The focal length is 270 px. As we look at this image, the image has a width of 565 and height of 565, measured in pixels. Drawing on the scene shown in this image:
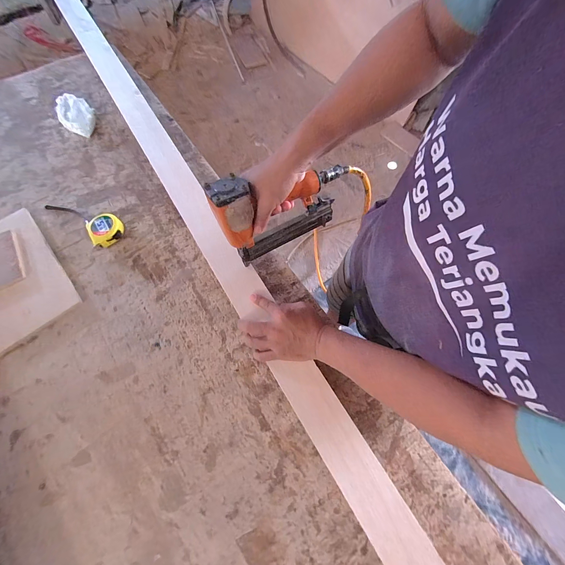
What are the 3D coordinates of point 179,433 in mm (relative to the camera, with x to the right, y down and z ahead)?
(-179, 262, 471)

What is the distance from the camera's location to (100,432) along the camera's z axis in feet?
1.530

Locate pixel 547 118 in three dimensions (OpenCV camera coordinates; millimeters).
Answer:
(149, -92, 152)

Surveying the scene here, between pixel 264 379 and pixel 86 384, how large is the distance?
0.323m

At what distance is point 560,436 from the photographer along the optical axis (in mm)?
204

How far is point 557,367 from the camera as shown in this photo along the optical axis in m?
0.176

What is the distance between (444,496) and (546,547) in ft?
4.113

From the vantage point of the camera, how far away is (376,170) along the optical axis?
1.857 meters

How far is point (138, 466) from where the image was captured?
45.1cm

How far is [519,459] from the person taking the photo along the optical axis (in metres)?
0.240

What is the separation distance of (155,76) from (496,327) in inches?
113.55

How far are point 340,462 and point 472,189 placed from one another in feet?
1.355

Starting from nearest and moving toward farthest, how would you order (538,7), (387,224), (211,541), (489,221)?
(538,7) < (489,221) < (387,224) < (211,541)

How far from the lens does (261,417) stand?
1.589ft

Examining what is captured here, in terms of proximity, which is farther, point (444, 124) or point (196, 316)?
point (196, 316)

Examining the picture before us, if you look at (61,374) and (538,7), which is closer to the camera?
(538,7)

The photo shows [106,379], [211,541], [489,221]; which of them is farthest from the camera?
[106,379]

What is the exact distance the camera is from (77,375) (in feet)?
1.647

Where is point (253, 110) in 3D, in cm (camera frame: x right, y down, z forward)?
(-22.0, -132.1, 207.9)

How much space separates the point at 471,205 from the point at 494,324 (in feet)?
0.320

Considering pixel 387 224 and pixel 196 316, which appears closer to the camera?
pixel 387 224

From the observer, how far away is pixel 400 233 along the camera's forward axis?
0.970 ft

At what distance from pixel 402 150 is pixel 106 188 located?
178.0 centimetres
